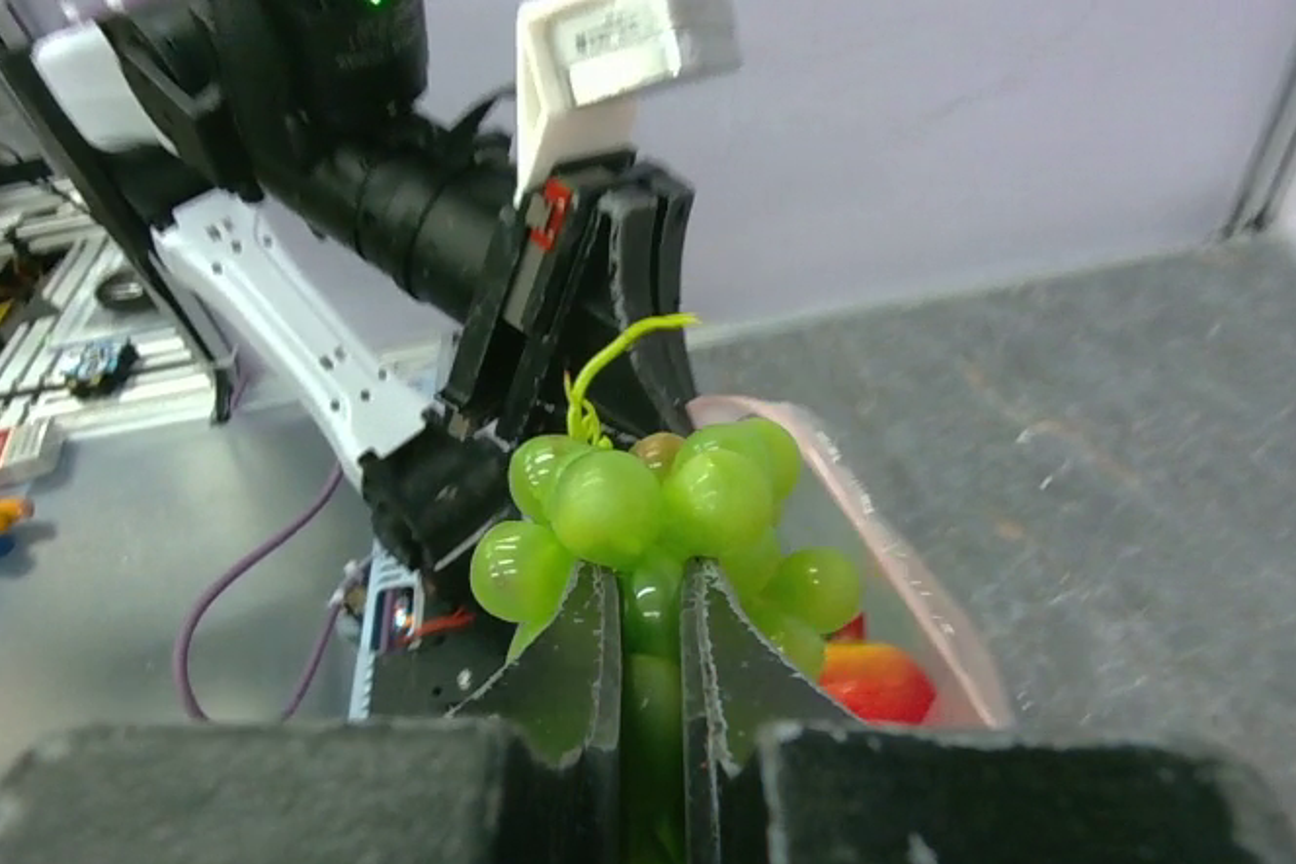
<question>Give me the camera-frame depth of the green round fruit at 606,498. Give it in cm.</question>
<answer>13 cm.</answer>
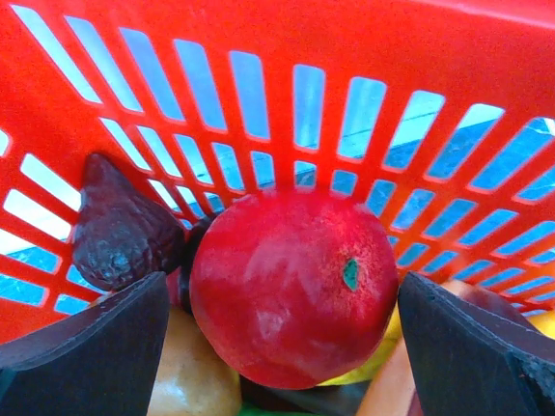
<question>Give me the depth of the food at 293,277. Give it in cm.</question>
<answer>13 cm.</answer>
